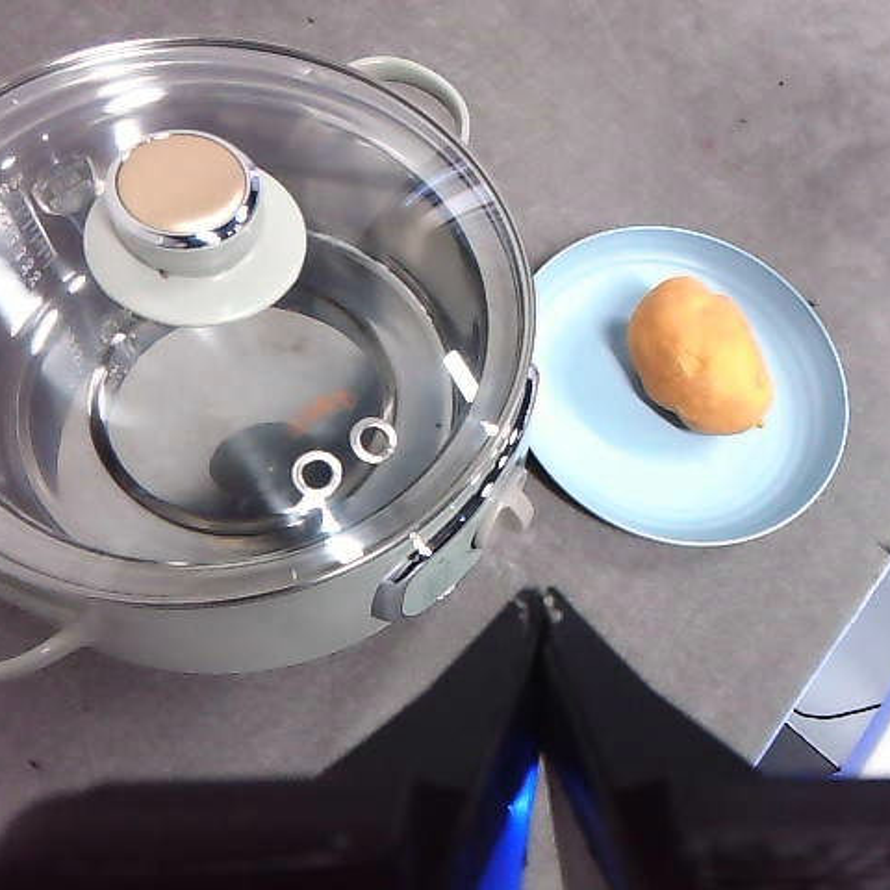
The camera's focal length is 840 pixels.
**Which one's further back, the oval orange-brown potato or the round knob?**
the oval orange-brown potato

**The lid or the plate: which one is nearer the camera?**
the lid

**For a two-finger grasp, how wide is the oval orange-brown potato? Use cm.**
roughly 6.6 cm

